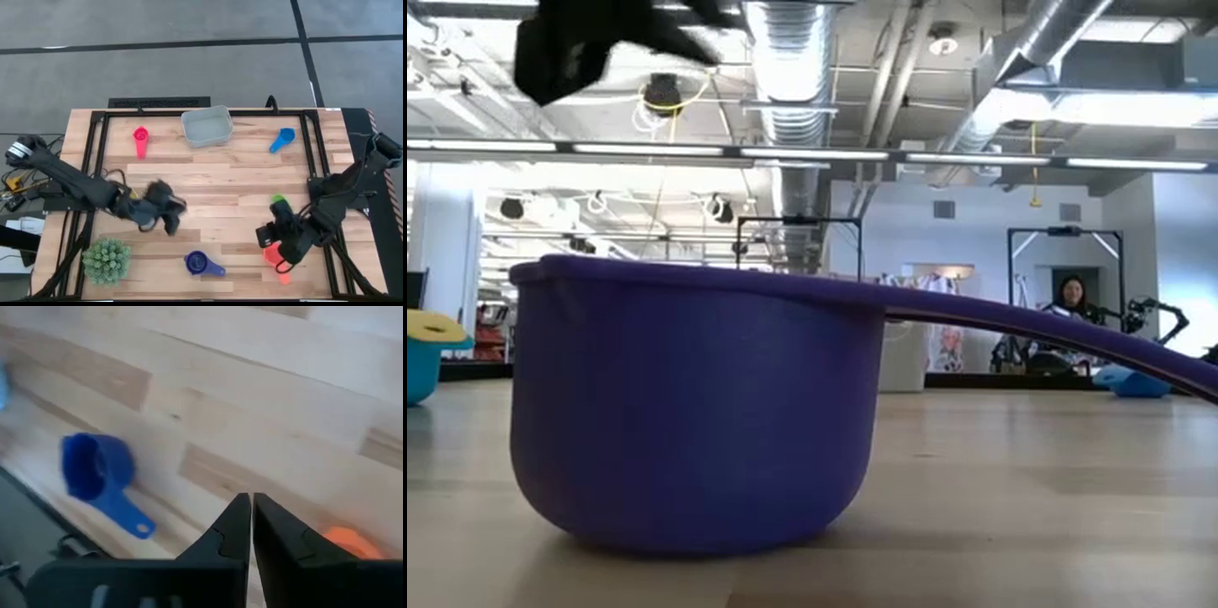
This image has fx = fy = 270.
Question: Which way must you shift to be aligned with the orange cup near column 348, row 541: left or right?
Answer: Right.

Question: Does the TCP fall short of the orange cup near column 348, row 541 after 0.1 meters along its heading?
Answer: Nope.

Question: In the eye-in-hand camera, how far vertically is the orange cup near column 348, row 541 from the gripper's approach line?
Answer: Down by 0.07 meters.

